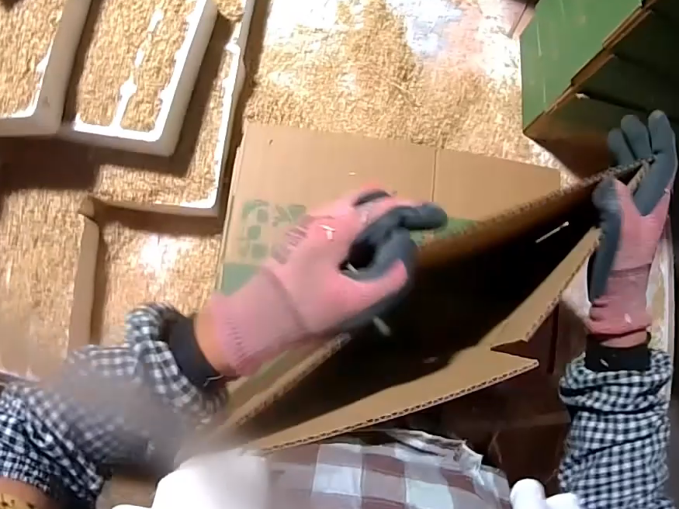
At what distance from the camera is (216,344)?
0.281 m

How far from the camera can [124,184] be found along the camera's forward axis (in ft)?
1.860

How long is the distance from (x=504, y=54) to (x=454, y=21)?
0.328 feet

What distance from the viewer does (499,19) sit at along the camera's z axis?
28.18 inches

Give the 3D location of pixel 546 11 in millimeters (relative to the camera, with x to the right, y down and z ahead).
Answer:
(310, -350, 586)

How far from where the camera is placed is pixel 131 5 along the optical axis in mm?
528

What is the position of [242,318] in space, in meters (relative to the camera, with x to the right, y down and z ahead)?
(-0.059, 0.040, 0.286)

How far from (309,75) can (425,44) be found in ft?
0.647

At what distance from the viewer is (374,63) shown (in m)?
0.670

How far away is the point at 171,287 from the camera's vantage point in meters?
0.627

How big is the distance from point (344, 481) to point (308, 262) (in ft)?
0.418

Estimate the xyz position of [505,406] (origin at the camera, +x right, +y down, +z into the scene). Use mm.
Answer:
(237, 218, 625)

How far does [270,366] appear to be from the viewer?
0.926ft

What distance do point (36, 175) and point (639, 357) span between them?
72.2cm

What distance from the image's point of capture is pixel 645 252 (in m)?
0.289

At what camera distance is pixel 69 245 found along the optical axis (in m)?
0.553

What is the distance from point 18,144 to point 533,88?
2.525 feet

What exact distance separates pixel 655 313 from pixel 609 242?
51.6 centimetres
